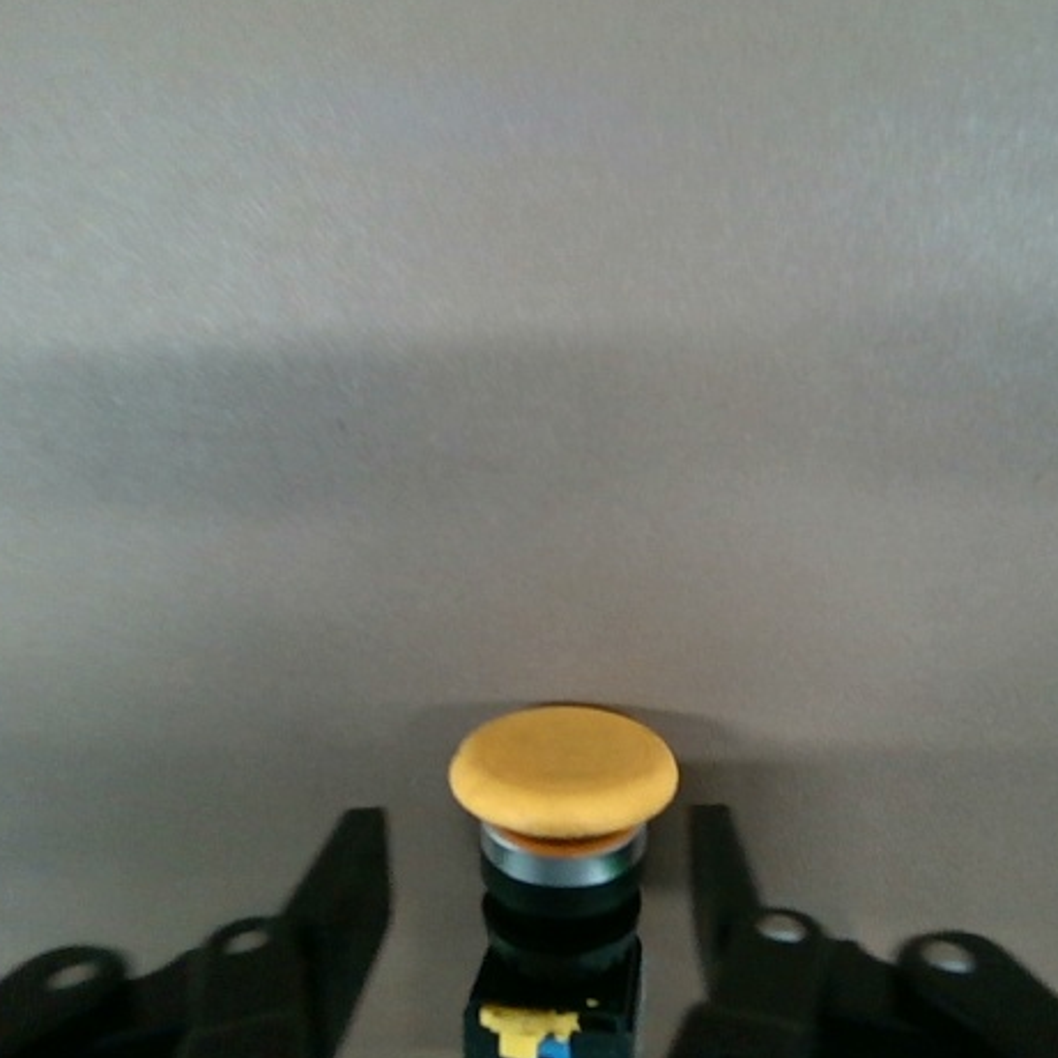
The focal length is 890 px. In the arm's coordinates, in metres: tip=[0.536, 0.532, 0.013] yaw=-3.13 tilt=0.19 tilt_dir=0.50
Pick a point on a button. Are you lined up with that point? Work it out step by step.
Button: at (564, 773)
Going straight down, the gripper lands at: (537, 847)
Offset right in the image ≈ 0.009 m
Offset up in the image ≈ 0.024 m
Image right, in the arm's axes = (cos(yaw), sin(yaw)) = (cos(-3.13), sin(-3.13)) = (-1.000, -0.012)
Image up, in the arm's axes = (-sin(yaw), cos(yaw)) = (0.012, -1.000)
Move = offset right · image right + offset up · image up = 0.009 · (-1.000, -0.012) + 0.024 · (0.012, -1.000) = (-0.009, -0.024) m
Goal = tip + move = (0.536, 0.532) + (-0.009, -0.024) = (0.527, 0.508) m
Length of the move = √((-0.009)² + (-0.024)²) = 0.026 m
Lined up (within 0.02 m)? 0.026 ≥ 0.02, so no
